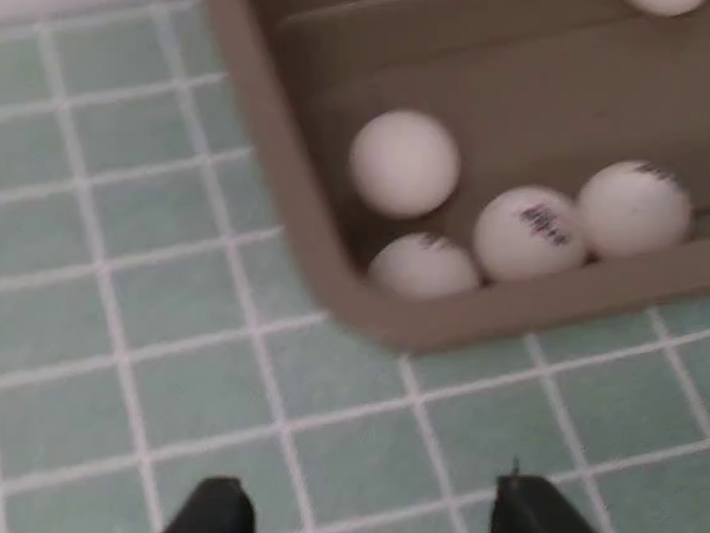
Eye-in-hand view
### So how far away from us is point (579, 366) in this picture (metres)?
0.406 m

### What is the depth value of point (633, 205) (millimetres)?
393 mm

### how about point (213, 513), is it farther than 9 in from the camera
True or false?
false

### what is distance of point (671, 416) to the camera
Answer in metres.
0.398 m

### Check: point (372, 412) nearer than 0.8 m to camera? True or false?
true

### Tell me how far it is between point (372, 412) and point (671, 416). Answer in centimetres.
10.5 cm

